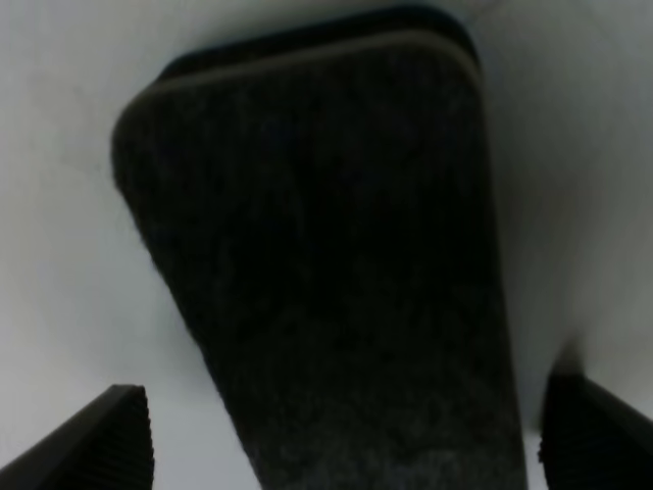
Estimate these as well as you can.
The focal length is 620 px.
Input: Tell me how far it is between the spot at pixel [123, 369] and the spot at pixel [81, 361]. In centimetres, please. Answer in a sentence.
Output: The estimated distance from the spot at pixel [81, 361] to the spot at pixel [123, 369] is 0.8 cm.
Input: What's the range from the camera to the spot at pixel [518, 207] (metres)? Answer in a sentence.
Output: Along the camera's viewing axis, the spot at pixel [518, 207] is 0.098 m out.
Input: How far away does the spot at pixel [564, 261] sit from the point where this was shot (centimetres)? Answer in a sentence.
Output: The z-distance from the camera to the spot at pixel [564, 261] is 10.2 cm.
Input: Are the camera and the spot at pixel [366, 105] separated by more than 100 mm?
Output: nope
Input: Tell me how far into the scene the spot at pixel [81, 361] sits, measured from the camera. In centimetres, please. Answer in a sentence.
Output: The spot at pixel [81, 361] is at a depth of 12.4 cm.
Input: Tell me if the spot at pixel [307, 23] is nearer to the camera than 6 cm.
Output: nope
